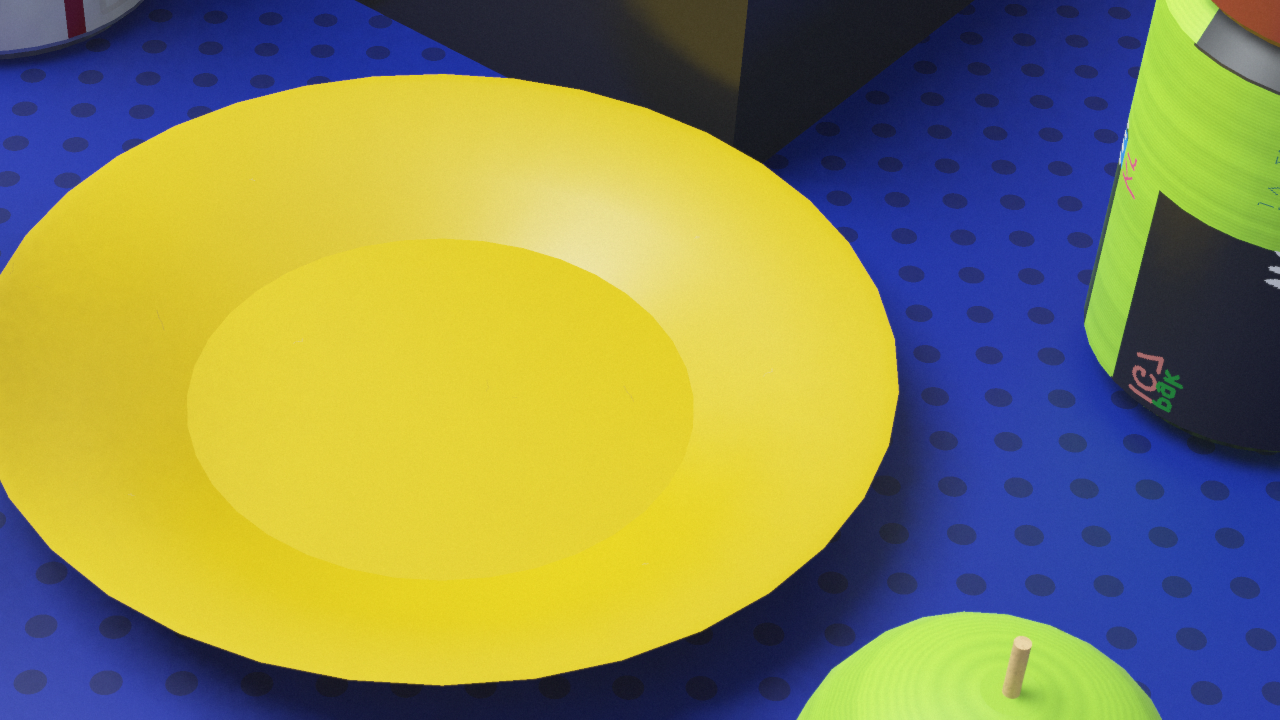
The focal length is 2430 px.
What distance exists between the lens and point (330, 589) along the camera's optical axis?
40.8 cm

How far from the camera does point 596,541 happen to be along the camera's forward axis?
427 mm

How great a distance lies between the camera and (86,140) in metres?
0.512

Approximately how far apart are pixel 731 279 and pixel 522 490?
66 millimetres

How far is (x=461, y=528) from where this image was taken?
0.427 meters

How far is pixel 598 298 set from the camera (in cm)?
47.7

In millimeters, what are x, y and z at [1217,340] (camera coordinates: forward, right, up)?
(440, 104, 4)

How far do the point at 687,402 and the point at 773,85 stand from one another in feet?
0.280

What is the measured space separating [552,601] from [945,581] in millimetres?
73

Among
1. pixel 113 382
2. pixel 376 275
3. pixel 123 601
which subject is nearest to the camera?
pixel 123 601

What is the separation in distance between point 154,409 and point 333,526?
0.043 metres

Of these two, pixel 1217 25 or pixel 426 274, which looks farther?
pixel 426 274

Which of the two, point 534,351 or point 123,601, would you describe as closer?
point 123,601

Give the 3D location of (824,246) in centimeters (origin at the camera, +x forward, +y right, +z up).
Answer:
(47.1, 3.6, 2.2)

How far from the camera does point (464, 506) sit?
1.415 ft

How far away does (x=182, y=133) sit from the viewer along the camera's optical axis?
485 mm

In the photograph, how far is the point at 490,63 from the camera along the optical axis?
539 mm
